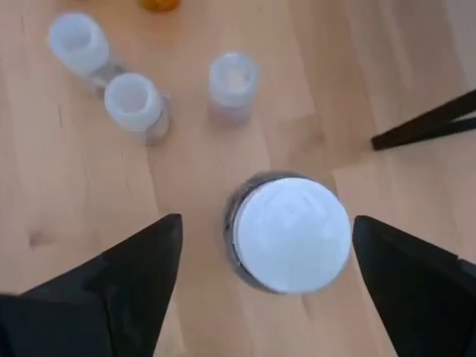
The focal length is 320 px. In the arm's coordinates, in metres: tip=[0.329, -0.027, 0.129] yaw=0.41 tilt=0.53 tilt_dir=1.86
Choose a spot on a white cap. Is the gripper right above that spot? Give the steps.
White cap: pixel (292, 233)
Going straight down, the gripper lands at: (261, 233)
Offset right in the picture ≈ 0.013 m
Offset up in the picture ≈ 0.000 m
Picture right, in the arm's axes = (cos(yaw), sin(yaw)) = (cos(0.41), sin(0.41)) = (0.917, 0.399)
Picture up, in the arm's axes = (-sin(yaw), cos(yaw)) = (-0.399, 0.917)
Move = offset right × picture right + offset up × picture up = 0.013 × (0.917, 0.399) + 0.000 × (-0.399, 0.917) = (0.012, 0.005) m
Target = tip + move = (0.329, -0.027) + (0.012, 0.005) = (0.341, -0.022) m
Length of the move = √(0.012² + 0.005²) = 0.013 m
Lined up (within 0.02 m)? 0.013 < 0.02, so yes
